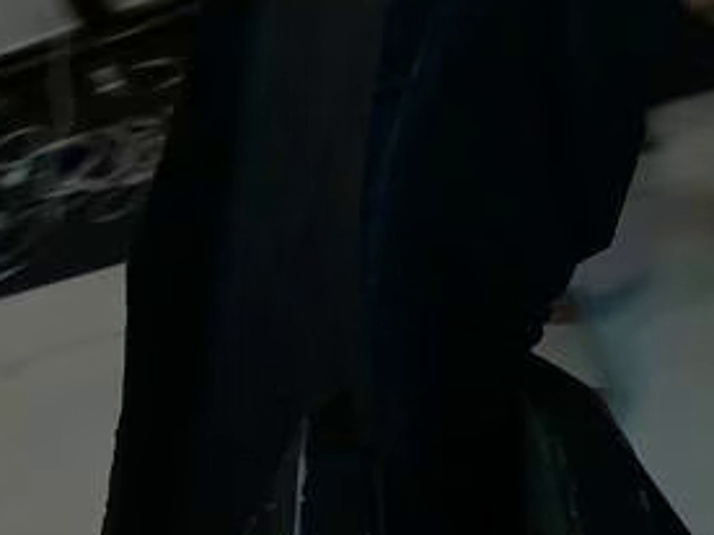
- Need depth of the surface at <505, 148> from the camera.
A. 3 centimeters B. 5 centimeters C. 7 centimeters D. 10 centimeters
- D. 10 centimeters
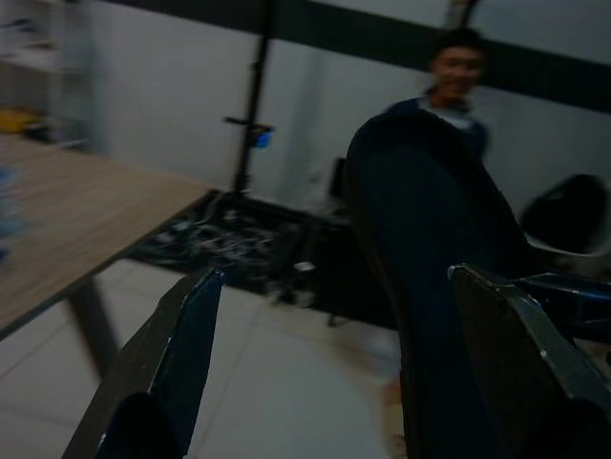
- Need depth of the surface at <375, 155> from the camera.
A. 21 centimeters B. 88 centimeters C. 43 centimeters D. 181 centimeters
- A. 21 centimeters
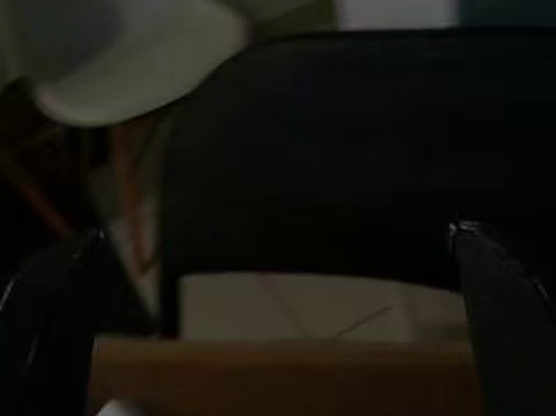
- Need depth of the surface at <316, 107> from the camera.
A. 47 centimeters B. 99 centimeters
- A. 47 centimeters
